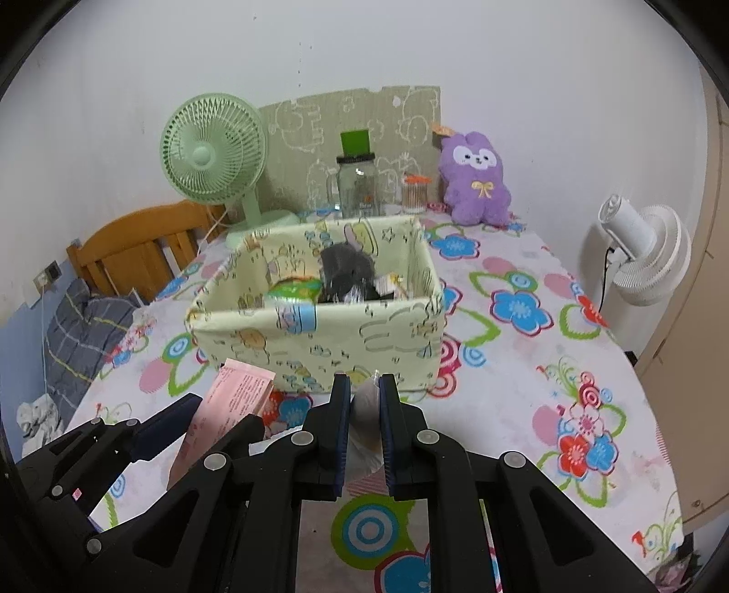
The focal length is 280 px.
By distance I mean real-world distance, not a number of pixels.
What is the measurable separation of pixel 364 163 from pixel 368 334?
0.388 metres

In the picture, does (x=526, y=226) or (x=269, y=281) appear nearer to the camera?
(x=269, y=281)

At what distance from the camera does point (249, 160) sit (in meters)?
0.396

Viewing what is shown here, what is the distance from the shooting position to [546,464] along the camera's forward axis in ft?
0.516

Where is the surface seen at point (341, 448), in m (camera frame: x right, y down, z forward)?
(-0.006, 0.040, 0.076)

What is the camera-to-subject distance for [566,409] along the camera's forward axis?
0.188 m

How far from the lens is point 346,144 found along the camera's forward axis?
439mm

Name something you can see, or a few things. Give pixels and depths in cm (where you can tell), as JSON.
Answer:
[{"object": "white fan", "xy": [647, 255]}, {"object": "pale yellow fabric storage box", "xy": [319, 328], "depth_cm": 18.2}, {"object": "thin white plastic-wrapped packet", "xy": [365, 438], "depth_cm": 11.0}]

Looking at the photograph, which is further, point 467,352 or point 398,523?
point 467,352

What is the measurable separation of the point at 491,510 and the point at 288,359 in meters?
0.174

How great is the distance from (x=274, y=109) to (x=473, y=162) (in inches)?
17.72

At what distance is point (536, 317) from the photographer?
281 millimetres

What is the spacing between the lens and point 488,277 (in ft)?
1.151

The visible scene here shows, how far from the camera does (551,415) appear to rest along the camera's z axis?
188 mm

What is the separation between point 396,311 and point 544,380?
0.552 ft

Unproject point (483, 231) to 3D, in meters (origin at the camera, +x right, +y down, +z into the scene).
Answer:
(0.222, -0.147, 0.465)

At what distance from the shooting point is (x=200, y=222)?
0.643 metres

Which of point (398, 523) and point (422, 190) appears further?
point (422, 190)
